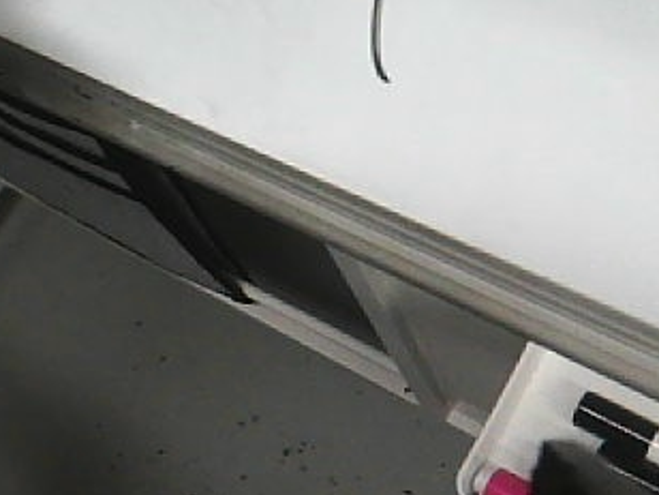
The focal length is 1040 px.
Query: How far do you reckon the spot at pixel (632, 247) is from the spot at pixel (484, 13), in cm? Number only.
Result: 7.2
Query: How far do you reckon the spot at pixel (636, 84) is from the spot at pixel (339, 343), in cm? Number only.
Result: 49.0
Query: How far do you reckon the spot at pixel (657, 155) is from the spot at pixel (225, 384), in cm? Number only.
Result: 102.3
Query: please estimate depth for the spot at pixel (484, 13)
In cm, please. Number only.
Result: 28.1
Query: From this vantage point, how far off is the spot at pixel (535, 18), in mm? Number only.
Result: 274
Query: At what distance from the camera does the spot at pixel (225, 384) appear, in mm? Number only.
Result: 1255
